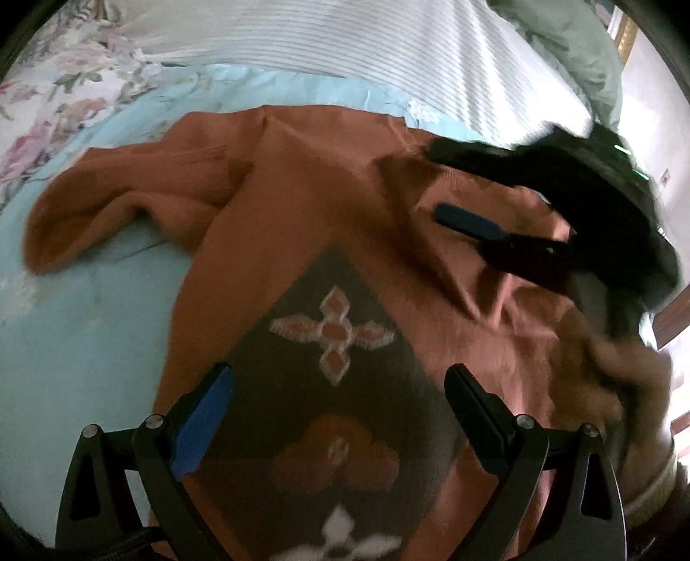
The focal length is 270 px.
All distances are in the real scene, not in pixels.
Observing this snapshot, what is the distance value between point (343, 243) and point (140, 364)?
15.0 cm

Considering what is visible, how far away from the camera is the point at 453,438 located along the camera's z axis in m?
0.135

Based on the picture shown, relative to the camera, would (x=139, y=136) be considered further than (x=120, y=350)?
Yes

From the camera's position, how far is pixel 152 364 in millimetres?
118

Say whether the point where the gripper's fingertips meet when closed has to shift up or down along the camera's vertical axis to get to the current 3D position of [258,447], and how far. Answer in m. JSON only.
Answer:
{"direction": "down", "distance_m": 0.042}

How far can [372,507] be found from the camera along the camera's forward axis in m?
0.103

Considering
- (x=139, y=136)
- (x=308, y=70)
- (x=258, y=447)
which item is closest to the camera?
(x=258, y=447)

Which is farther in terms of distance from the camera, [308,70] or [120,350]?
[308,70]

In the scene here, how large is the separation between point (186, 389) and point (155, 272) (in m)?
0.082

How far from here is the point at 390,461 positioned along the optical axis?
0.120m

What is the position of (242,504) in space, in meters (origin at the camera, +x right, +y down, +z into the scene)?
(-0.048, 0.103, 0.091)

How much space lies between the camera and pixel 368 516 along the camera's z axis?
0.328 ft

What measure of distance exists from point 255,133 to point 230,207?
0.344 ft

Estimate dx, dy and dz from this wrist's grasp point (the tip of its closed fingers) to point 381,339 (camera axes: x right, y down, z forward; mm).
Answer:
(24, -6, 26)

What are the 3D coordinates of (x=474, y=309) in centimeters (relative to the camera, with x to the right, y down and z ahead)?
(10.1, 1.4, 18.4)

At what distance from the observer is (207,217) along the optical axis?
16.1 cm

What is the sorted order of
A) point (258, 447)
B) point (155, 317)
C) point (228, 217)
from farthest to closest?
point (228, 217) > point (155, 317) > point (258, 447)

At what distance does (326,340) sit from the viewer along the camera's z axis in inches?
5.84

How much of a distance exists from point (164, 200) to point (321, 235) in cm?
10.9

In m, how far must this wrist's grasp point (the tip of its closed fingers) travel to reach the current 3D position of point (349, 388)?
0.020

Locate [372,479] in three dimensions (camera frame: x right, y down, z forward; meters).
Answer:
(0.016, 0.098, 0.113)

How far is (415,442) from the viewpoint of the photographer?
0.423ft

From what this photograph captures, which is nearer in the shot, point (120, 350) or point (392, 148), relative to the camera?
point (120, 350)

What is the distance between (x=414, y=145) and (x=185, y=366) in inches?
12.51

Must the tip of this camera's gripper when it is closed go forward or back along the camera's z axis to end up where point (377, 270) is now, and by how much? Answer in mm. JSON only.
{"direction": "forward", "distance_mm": 47}

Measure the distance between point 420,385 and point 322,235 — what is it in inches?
4.54

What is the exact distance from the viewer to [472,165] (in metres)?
0.148
